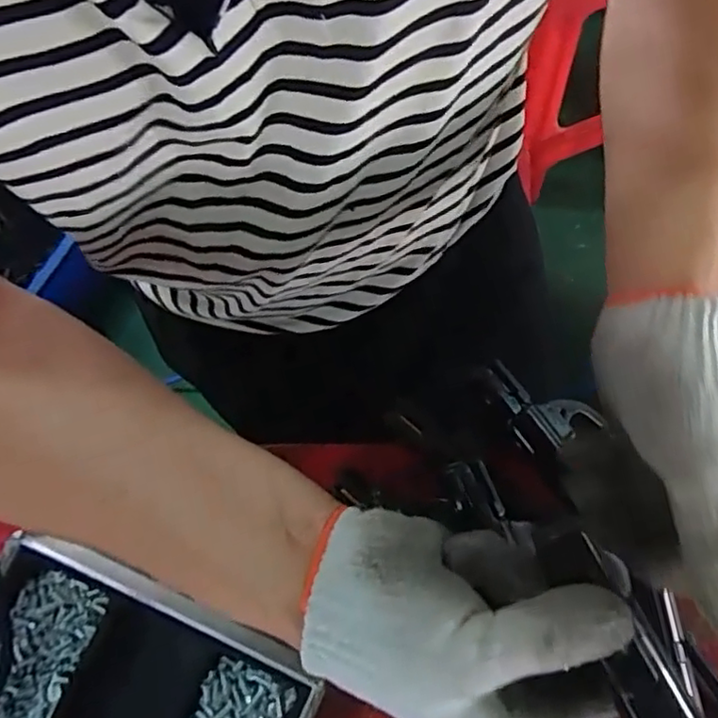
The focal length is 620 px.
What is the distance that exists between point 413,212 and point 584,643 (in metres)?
0.249

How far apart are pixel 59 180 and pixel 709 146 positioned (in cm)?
28.5

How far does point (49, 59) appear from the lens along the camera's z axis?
232mm

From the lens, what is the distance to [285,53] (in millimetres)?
253

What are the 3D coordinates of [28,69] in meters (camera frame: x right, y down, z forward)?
(-0.106, -0.097, 0.233)

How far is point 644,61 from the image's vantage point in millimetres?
307

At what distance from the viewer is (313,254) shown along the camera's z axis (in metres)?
0.363

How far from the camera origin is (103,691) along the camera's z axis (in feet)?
1.439

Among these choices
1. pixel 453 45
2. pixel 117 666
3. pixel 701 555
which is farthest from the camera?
pixel 117 666

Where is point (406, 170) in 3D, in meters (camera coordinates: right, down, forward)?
(0.028, -0.098, 0.325)

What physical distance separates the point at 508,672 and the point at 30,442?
225 mm

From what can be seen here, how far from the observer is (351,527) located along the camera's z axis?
0.285m

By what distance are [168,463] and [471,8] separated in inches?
9.03

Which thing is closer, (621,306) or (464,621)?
(464,621)

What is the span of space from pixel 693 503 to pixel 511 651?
0.091 metres

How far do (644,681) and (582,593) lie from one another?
4.8 cm

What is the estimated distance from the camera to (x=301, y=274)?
38.7cm

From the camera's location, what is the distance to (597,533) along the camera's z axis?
0.964 ft

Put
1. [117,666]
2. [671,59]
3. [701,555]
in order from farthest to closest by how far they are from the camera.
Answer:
[117,666], [671,59], [701,555]

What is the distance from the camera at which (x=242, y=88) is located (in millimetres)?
259

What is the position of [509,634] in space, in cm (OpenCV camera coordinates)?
(6.0, 10.6, 23.3)

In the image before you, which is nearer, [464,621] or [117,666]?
[464,621]

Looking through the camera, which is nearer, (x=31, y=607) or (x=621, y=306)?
(x=621, y=306)
